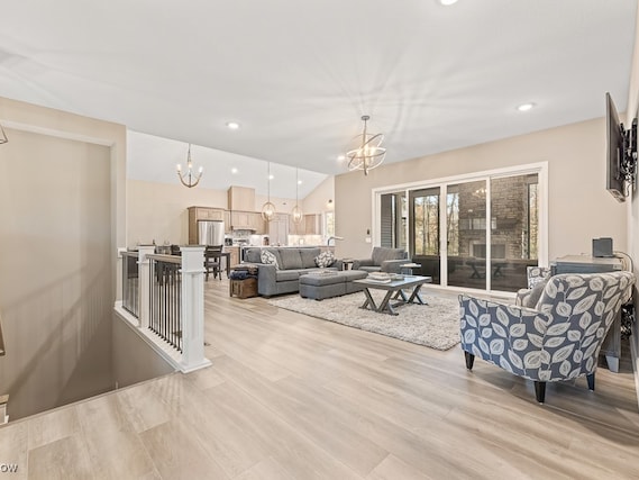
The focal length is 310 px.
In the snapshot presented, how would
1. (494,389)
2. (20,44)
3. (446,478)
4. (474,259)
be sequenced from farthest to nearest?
(474,259), (20,44), (494,389), (446,478)

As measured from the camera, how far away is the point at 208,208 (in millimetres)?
10042

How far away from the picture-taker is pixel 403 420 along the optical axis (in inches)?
75.5

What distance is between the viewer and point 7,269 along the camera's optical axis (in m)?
4.01

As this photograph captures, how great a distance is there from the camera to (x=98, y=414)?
1958mm

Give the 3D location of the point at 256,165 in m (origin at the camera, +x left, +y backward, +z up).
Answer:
(1.99, -9.74, 2.35)

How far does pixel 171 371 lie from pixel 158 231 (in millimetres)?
7693

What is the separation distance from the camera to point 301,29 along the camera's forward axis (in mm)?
2597

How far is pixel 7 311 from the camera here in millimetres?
4045

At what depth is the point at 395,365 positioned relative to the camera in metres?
2.71

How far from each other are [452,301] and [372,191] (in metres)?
3.38

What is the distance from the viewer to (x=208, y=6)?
2.33 metres

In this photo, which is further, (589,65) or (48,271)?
(48,271)

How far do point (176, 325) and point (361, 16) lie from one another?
3.19 metres

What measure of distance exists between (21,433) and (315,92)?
12.7 feet

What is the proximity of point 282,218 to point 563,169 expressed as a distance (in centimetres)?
915

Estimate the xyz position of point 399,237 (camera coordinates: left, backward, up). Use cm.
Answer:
(-188, -733, 6)

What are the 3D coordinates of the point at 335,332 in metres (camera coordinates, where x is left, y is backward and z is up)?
(-0.18, -3.66, -1.09)

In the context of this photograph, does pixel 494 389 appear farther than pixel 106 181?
No

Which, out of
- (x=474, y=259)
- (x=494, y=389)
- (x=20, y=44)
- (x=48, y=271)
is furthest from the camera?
(x=474, y=259)

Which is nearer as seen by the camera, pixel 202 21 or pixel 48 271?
pixel 202 21

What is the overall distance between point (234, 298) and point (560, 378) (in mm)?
4779

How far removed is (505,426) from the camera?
1862 millimetres
